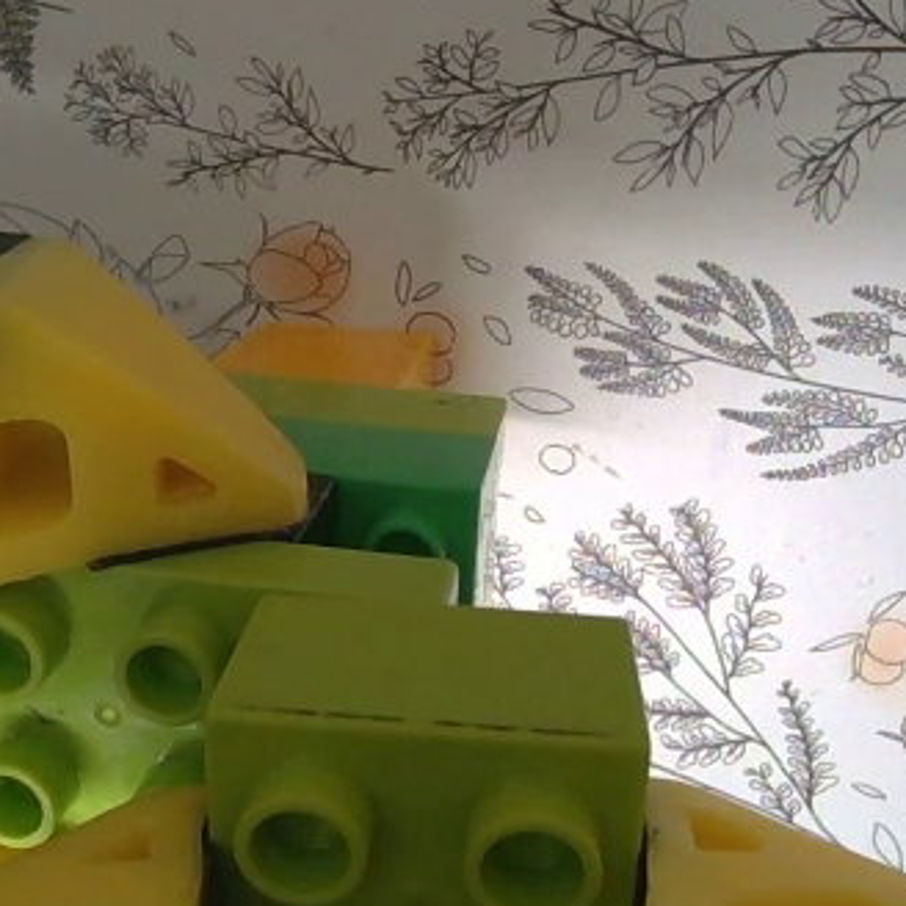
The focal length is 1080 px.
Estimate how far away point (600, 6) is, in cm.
17.3
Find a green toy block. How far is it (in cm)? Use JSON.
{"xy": [23, 697], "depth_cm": 9.9}
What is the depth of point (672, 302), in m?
0.185
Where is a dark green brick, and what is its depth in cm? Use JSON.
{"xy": [401, 484], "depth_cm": 11.9}
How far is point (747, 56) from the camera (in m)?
0.171
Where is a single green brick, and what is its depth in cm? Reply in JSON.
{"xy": [423, 796], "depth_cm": 7.7}
